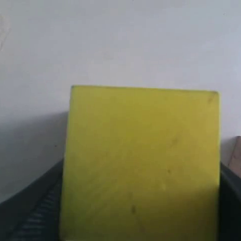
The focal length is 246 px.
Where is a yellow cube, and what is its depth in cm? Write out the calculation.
Pixel: (140, 164)
Edges: (64, 162), (219, 168)
Size in pixels = √((219 - 64)² + (168 - 162)²) = 155 px
Real size ≈ 5.3 cm
Distance = focal length × real size / size in pixels = 246 × 5.3 / 155 = 8.4 cm
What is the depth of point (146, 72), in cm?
26.4
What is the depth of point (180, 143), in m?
0.085
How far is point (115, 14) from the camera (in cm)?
25.8
